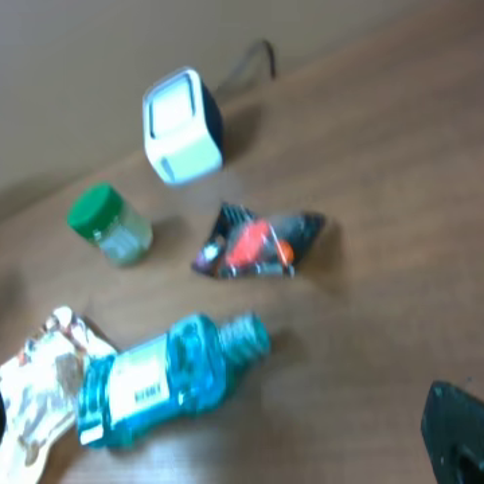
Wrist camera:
If a spotlight crossed the photo starting at the left edge, would it light the jar before or after lighting the centre?
(A) before (B) after
(A) before
Would `dist(the mouthwash bottle near column 166, row 381) < dist(the jar)` evaluate to true, with dist measured from the camera?
(A) no (B) yes
(B) yes
Reading the photo as a north-up map, which of the mouthwash bottle near column 166, row 381 or the jar would you reach first when walking in from its southern edge?
(A) the mouthwash bottle (B) the jar
(A) the mouthwash bottle
With col = int(2 * x / width), which index would the jar get, column 0 or column 1?
(A) column 0 (B) column 1
(A) column 0
Which of the jar or the mouthwash bottle near column 166, row 381 survives longer if the picture is cropped upward from its bottom?
(A) the mouthwash bottle (B) the jar
(B) the jar
If the mouthwash bottle near column 166, row 381 is the target, which direction of camera turn would worsen the aim, right or left?
(A) right (B) left
(A) right
